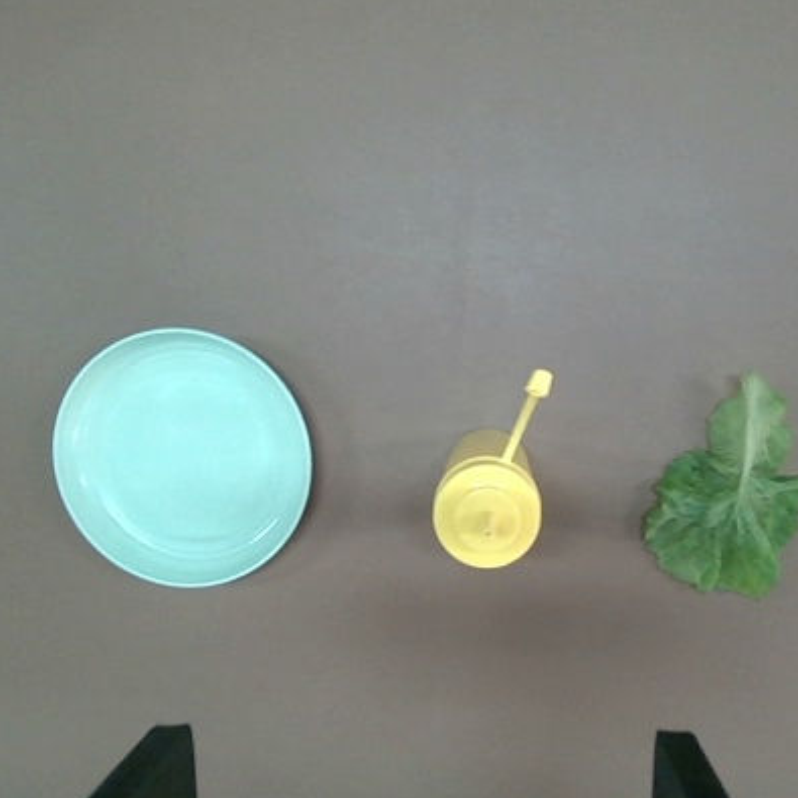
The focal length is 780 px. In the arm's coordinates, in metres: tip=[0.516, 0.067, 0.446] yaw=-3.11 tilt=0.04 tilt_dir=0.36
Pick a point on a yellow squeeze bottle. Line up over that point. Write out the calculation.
Yellow squeeze bottle: pixel (485, 497)
Where the gripper would land: (478, 509)
Error right in the picture ≈ 0.004 m
Error up in the picture ≈ 0.007 m
Picture right, in the arm's axes = (cos(yaw), sin(yaw)) = (cos(-3.11), sin(-3.11)) = (-1.000, -0.032)
Picture up, in the arm's axes = (-sin(yaw), cos(yaw)) = (0.032, -1.000)
Move = error right × picture right + error up × picture up = 0.004 × (-1.000, -0.032) + 0.007 × (0.032, -1.000) = (-0.004, -0.007) m
Goal = tip + move = (0.516, 0.067) + (-0.004, -0.007) = (0.512, 0.060) m
Length of the move = √((-0.004)² + (-0.007)²) = 0.008 m
Lined up before the move (within 0.02 m)? 0.008 < 0.02, so yes
